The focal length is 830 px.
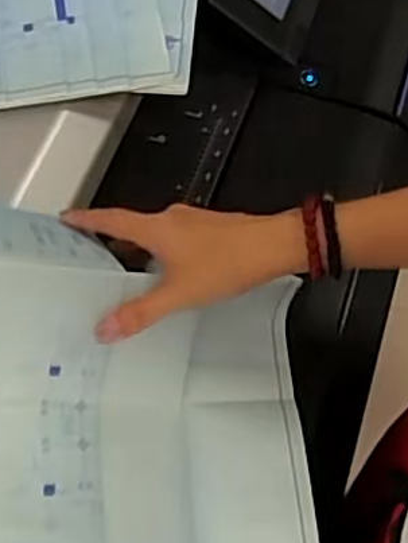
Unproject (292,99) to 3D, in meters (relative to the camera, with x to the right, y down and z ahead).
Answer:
(0.082, -0.159, 0.748)

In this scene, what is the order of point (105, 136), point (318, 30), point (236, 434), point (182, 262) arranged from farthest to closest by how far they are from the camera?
point (318, 30) > point (105, 136) > point (236, 434) > point (182, 262)

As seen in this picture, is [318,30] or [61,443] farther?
[318,30]

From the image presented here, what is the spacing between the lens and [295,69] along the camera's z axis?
0.75m

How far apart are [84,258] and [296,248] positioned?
14.3 centimetres

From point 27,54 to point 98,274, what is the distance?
0.22 m

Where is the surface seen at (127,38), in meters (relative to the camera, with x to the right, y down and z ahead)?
(-0.062, -0.188, 0.657)

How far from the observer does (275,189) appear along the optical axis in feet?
2.54

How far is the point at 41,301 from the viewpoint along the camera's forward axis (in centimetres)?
53.1

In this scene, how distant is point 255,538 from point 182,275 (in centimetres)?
19.1

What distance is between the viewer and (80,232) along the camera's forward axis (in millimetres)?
587

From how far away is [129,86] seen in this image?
25.20 inches

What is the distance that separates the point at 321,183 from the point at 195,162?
0.13 metres

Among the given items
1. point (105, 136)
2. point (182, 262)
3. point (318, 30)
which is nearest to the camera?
point (182, 262)

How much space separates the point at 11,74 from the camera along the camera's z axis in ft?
2.09

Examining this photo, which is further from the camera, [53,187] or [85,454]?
[53,187]

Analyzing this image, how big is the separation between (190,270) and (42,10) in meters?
0.29

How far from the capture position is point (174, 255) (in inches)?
21.12

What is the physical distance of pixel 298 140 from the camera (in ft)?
2.47

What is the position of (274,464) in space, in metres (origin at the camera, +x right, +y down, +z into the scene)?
(0.050, 0.136, 0.601)

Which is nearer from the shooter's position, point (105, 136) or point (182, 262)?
point (182, 262)

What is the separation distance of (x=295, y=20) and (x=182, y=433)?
1.290ft

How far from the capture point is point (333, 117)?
0.75m
